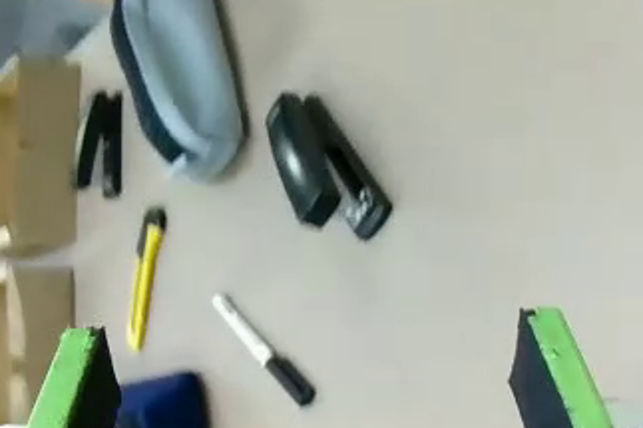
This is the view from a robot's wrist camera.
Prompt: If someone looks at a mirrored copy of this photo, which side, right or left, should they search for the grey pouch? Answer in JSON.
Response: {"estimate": "right"}

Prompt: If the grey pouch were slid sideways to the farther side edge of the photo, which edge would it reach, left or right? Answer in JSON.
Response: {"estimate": "right"}

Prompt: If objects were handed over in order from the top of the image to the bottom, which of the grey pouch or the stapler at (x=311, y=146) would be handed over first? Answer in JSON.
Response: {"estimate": "the grey pouch"}

